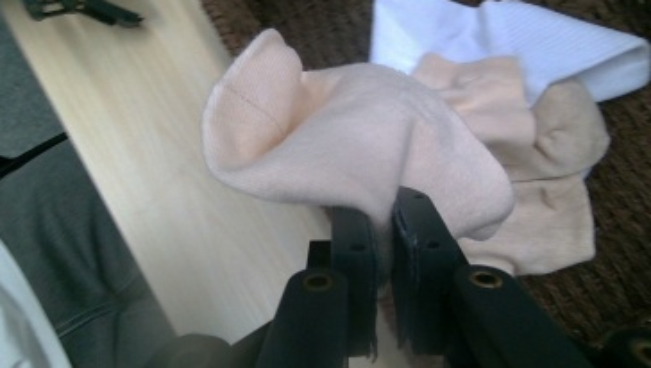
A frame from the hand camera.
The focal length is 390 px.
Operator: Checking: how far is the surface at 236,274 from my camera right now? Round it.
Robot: ~12 inches
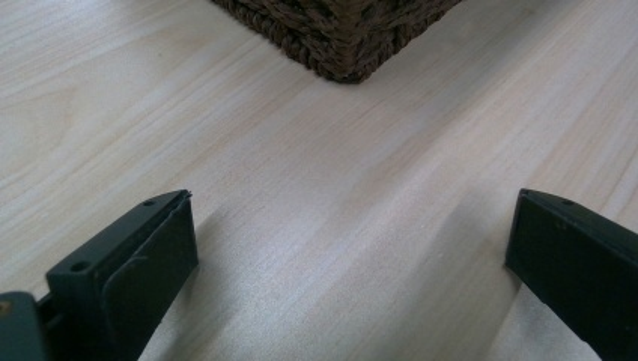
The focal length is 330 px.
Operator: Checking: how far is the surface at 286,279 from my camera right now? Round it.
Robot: ~4 inches
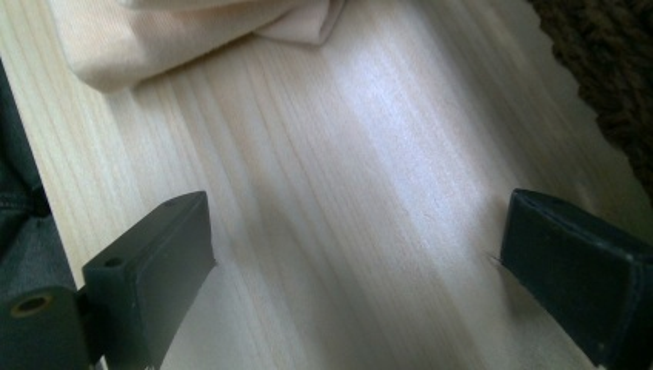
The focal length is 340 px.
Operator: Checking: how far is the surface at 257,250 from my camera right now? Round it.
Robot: ~4 inches
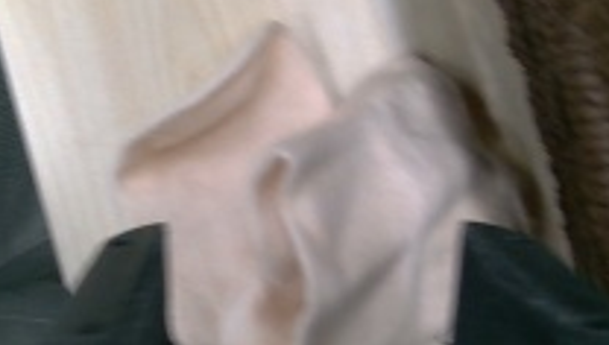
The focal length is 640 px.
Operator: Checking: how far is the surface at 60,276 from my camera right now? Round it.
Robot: ~15 inches
